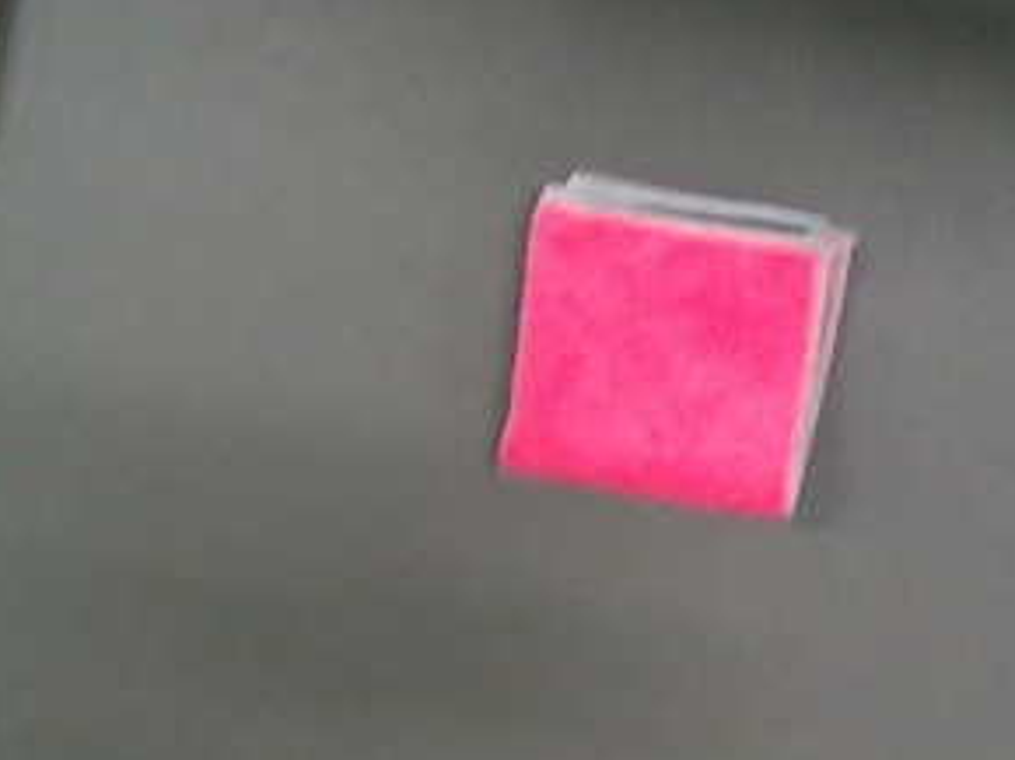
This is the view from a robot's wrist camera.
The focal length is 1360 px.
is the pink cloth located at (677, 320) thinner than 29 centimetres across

yes

